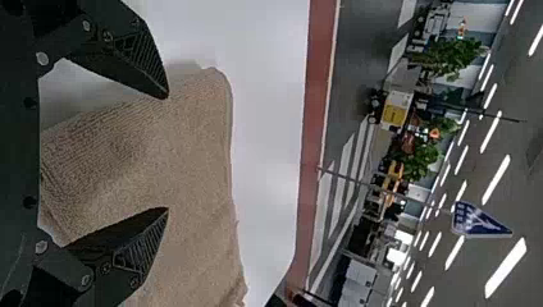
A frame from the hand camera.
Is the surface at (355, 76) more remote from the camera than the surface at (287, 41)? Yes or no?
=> Yes.
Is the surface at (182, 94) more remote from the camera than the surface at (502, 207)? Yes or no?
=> No.
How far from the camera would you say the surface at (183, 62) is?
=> 25.0 cm.
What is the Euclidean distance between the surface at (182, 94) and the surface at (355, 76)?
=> 412.4 cm.
